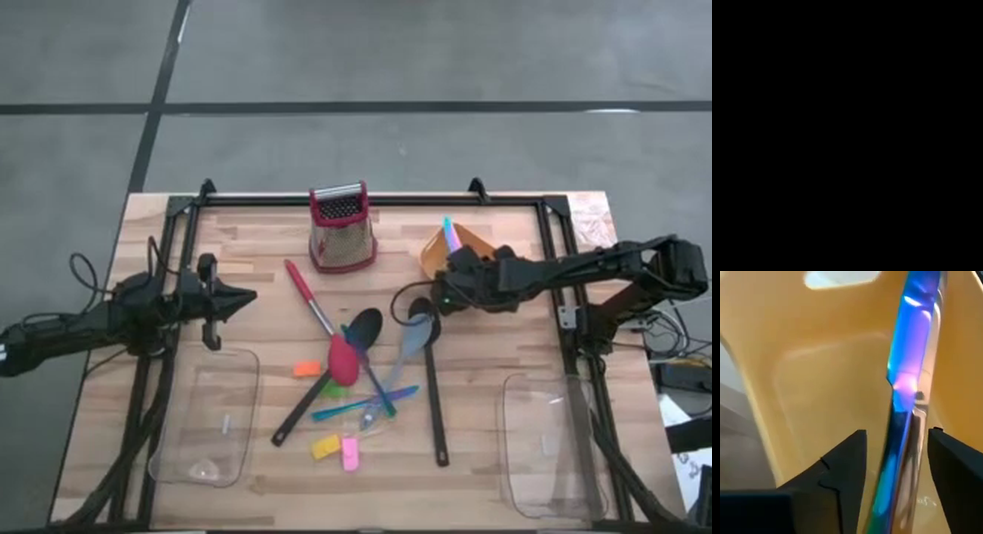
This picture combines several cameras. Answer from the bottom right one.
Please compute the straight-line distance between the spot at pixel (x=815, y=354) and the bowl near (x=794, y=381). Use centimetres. 2.7 cm or so.
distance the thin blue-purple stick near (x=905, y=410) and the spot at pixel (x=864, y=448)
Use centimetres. Best guess: 2.3 cm.
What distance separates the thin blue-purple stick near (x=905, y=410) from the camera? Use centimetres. Approximately 9.7 cm.
